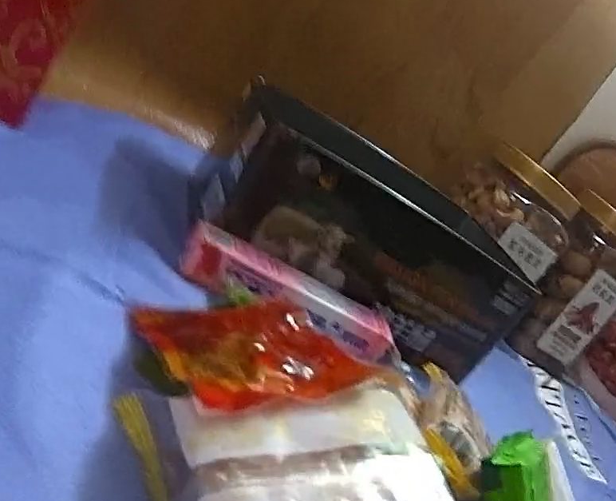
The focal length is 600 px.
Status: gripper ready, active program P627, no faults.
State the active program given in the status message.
P627
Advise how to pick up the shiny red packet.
Pinch it gently by its edge so the wrapper doesn't tear and the contents aren't crushed.
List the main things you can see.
black box, pink box, snack packets, jars, blue cloth
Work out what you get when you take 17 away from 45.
Taking 17 away from 45 leaves 28.
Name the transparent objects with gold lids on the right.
jars of nuts or snacks
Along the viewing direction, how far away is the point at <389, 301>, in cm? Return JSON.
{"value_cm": 33.7}
